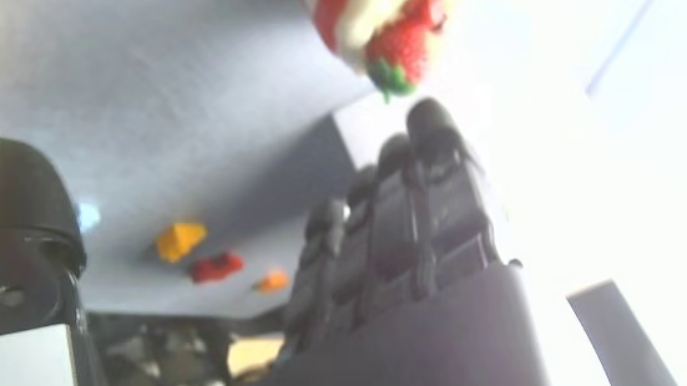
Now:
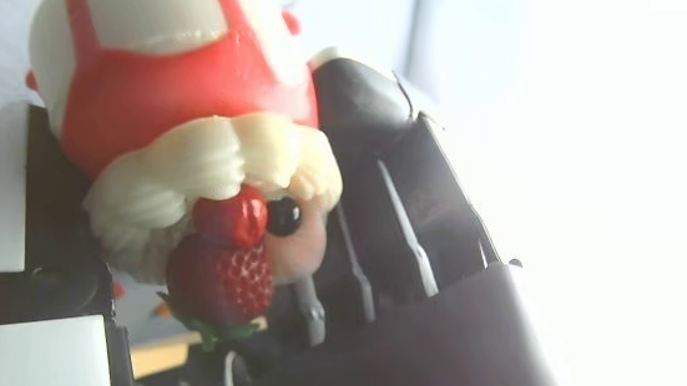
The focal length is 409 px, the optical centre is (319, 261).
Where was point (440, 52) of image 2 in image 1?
[637, 85]
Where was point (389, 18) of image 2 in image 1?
[597, 41]
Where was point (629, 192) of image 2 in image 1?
out of view
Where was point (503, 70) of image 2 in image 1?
out of view
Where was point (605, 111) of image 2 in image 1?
out of view
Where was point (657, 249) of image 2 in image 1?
out of view
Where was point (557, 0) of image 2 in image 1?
out of view
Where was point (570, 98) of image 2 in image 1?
out of view
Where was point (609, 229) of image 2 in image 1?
out of view
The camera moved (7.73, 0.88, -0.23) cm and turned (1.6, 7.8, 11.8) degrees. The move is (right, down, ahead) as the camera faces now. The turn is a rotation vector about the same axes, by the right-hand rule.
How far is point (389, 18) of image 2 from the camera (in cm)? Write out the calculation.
In image 1: (597, 41)
Lens distortion: small
Corrected for the turn = (597, 41) rotated by (-1.6, -7.8, -11.8) degrees = (475, 28)
Shift in x = 475 − 389 = 86 px
Pixels from centre = 475 − 319 = 156 px
Depth = (focal length × move right − pixels from centre × move ahead) ÷ shift = (409 × 7.73 − 156 × (-0.23)) ÷ 86 = (3161.57 − (-35.88)) ÷ 86 = 3197.45 ÷ 86 = 37.2 cm
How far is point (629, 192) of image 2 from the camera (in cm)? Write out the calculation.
In image 1: out of view, so can't triangulate
Depth ≈ 36.9 cm
